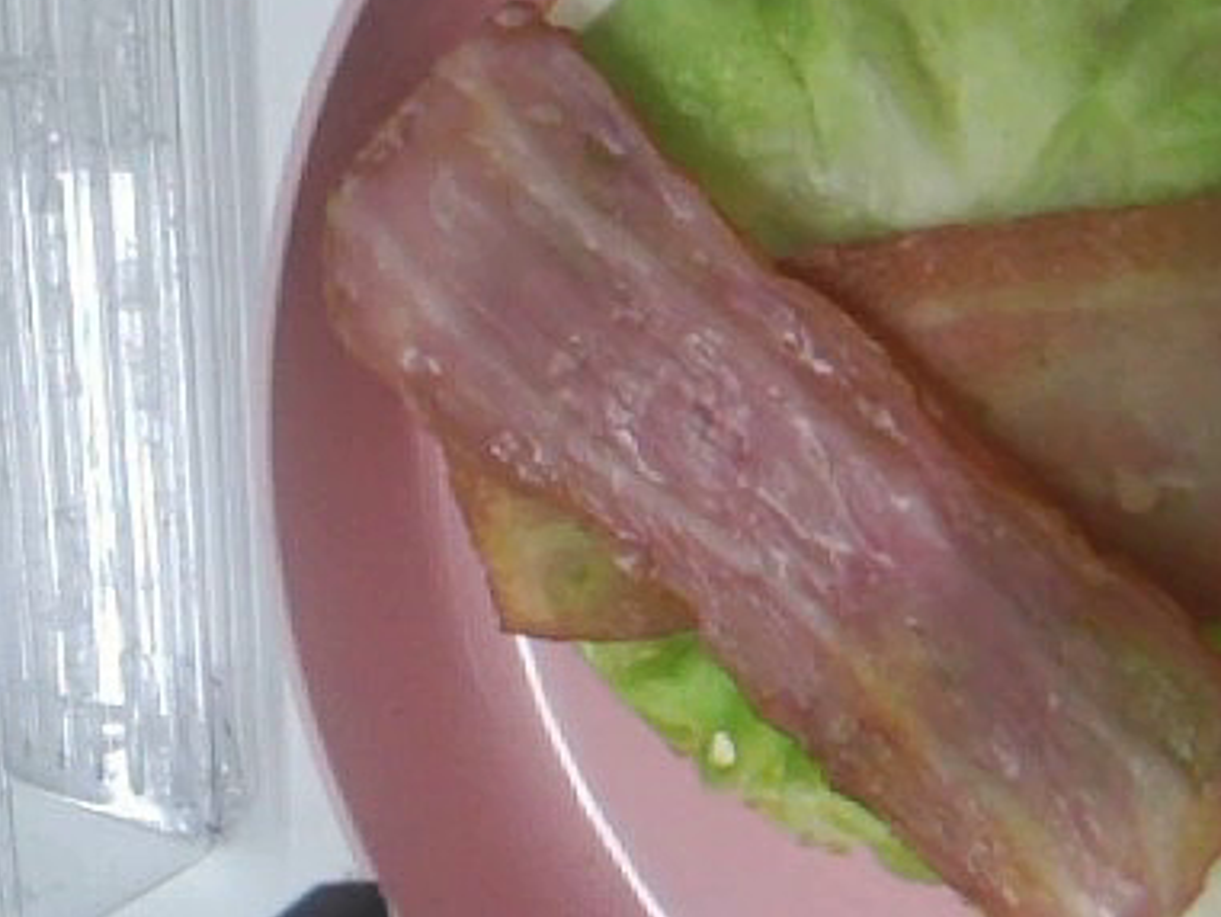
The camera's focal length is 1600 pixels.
Operator: how long the bacon strip at pixel (1014, 697) in real life
Measure in inches. Number only.
Robot: 5.3
